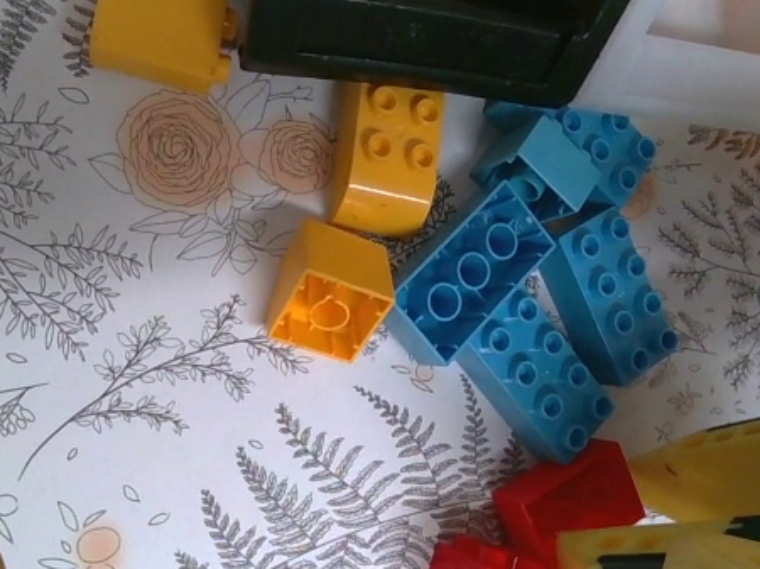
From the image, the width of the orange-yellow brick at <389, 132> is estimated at 3.5cm.
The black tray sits 21.1cm from the camera.
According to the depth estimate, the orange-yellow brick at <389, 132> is 22.2cm from the camera.
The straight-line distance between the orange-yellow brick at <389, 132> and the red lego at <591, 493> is 14.9cm.
